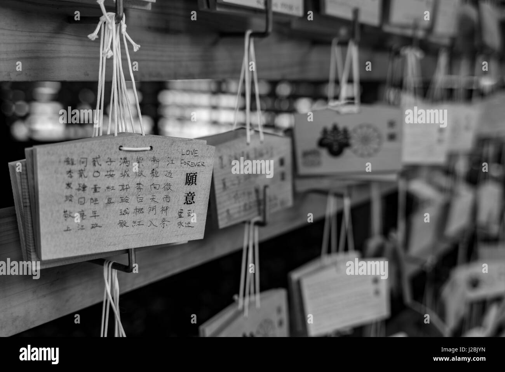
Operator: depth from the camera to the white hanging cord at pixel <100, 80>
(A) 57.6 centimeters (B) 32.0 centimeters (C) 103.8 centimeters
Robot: (A)
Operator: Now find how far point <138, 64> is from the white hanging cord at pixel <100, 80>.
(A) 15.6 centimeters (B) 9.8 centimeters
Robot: (B)
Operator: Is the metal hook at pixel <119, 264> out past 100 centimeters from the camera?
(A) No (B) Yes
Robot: (A)
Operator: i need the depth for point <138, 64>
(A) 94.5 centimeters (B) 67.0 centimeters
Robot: (B)
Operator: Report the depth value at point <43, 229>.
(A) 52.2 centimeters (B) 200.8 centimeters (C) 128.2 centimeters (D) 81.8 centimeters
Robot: (A)
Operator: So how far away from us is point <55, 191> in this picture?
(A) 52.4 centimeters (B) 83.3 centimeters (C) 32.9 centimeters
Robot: (A)
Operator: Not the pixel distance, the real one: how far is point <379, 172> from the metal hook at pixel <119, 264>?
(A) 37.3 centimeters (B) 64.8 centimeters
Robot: (A)
